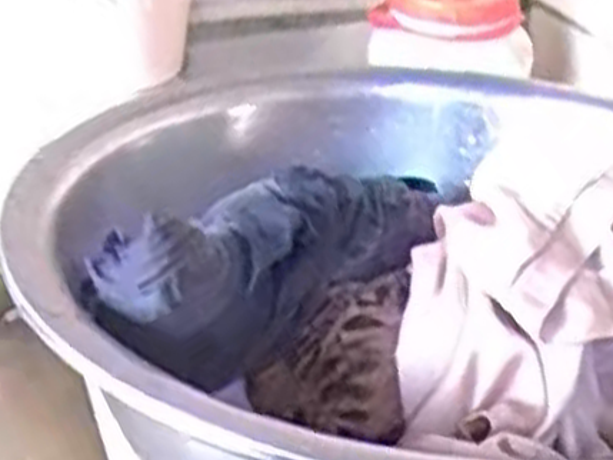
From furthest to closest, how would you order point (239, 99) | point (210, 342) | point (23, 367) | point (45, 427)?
point (23, 367) → point (45, 427) → point (239, 99) → point (210, 342)

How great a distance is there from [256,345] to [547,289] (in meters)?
0.136

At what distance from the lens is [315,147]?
70.7 cm

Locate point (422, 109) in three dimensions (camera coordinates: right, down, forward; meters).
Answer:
(0.078, -0.081, 0.741)

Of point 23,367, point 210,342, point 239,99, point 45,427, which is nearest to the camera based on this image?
point 210,342

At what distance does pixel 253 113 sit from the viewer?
67.7 centimetres

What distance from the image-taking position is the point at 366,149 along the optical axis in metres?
0.728

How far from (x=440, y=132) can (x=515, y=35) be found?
1.729 feet

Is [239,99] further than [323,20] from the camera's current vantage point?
No

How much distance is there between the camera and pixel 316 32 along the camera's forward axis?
1.332 meters

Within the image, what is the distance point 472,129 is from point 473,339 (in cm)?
27.9

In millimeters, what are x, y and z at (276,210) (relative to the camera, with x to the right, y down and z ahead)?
(-14, -9, 530)

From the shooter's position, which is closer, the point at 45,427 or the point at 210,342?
the point at 210,342

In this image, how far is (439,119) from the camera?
742mm

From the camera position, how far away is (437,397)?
1.622ft

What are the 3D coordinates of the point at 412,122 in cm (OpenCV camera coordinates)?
(7.1, -7.2, 73.8)

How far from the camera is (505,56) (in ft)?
3.984

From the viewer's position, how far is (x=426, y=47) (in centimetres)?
127.6

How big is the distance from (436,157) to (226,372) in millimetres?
286

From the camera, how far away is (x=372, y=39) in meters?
1.320

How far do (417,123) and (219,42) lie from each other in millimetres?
604

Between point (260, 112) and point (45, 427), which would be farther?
point (45, 427)

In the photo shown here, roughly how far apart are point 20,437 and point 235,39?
51.7cm
